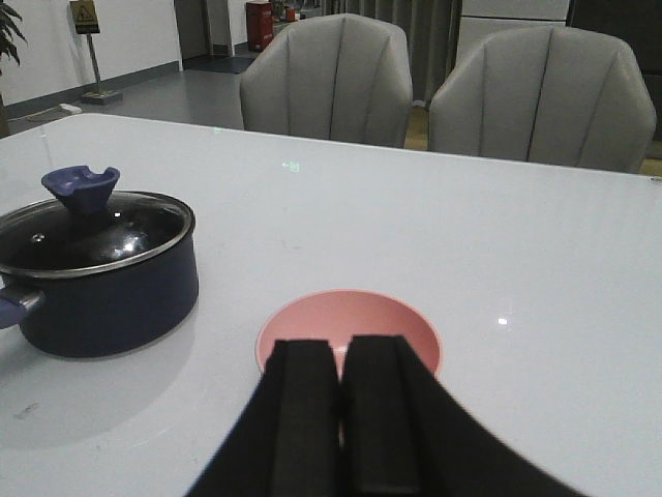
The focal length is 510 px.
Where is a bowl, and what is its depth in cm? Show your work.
Location: (332, 316)
Edges: (260, 332), (434, 332)
Apparent size = 434 - 260 = 174 px
Actual size ≈ 13.3 cm
Depth = focal length * actual size / apparent size = 510 * 13.3 / 174 = 39.0 cm
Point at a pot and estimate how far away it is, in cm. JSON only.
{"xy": [99, 274], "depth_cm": 39.9}
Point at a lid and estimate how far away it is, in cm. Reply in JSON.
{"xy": [49, 240], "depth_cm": 42.8}
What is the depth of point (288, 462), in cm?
7.6
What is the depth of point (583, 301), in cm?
51.5
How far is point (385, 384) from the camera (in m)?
0.097
